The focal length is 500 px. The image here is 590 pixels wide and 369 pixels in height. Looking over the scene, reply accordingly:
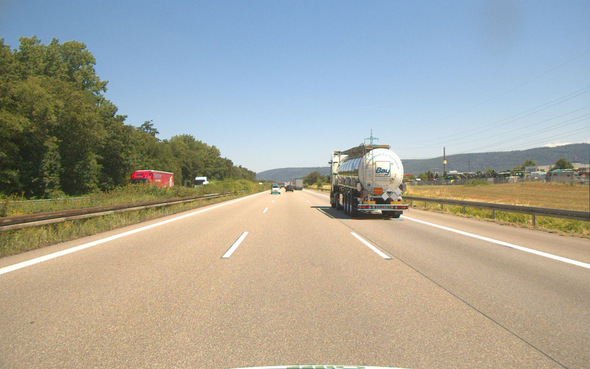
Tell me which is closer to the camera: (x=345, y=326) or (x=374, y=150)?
(x=345, y=326)

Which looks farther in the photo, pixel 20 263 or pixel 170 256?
pixel 170 256

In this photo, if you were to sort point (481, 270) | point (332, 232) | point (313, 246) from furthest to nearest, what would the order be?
1. point (332, 232)
2. point (313, 246)
3. point (481, 270)

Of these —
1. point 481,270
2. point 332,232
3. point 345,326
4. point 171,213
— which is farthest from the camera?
point 171,213

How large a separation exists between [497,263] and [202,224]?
12.4m

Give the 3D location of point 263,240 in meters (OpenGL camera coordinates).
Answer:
(-1.02, -1.58, -13.86)

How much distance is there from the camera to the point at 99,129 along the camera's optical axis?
73.1 m

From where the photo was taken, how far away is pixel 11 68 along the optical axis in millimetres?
55710

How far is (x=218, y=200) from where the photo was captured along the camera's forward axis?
43.4 metres

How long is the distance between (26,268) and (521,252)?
10.6m

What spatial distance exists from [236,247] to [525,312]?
7.64 metres

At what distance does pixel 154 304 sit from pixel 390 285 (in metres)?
3.53

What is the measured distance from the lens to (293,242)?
1344 centimetres

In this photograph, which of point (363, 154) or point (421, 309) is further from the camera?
point (363, 154)

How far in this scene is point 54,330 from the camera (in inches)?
207

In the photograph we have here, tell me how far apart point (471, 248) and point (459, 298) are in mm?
6001

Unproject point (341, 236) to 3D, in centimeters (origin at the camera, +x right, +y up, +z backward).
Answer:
(127, -160, -1511)

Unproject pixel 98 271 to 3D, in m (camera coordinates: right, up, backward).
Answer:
(-3.58, -1.53, -8.80)

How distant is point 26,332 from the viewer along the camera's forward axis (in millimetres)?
5191

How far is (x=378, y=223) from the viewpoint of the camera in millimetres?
20695

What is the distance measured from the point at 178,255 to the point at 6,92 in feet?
173

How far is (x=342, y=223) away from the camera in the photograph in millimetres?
20309

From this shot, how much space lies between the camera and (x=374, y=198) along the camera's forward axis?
72.6 ft
